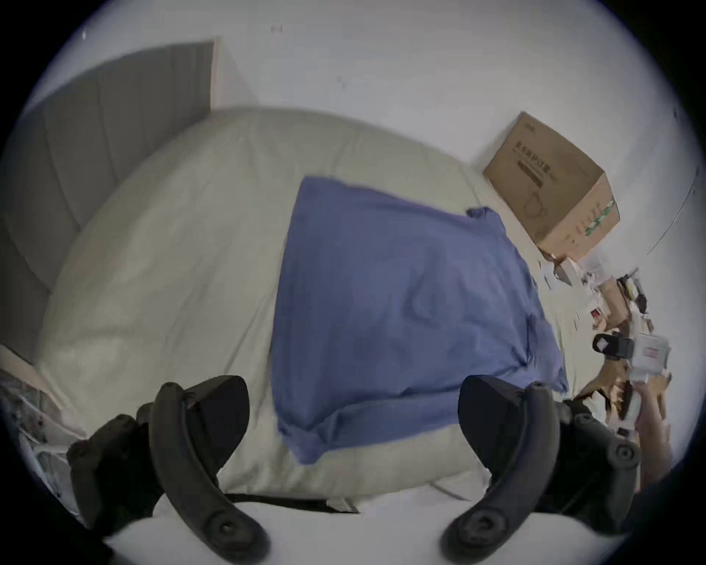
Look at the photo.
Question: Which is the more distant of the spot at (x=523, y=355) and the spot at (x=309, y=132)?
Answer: the spot at (x=309, y=132)

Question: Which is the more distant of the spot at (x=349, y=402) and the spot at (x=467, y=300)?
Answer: the spot at (x=467, y=300)

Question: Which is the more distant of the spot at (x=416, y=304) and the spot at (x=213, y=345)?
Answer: the spot at (x=416, y=304)

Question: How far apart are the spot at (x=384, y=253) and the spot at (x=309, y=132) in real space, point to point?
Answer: approximately 54.1 centimeters

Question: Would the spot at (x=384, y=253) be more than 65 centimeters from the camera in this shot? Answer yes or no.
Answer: no

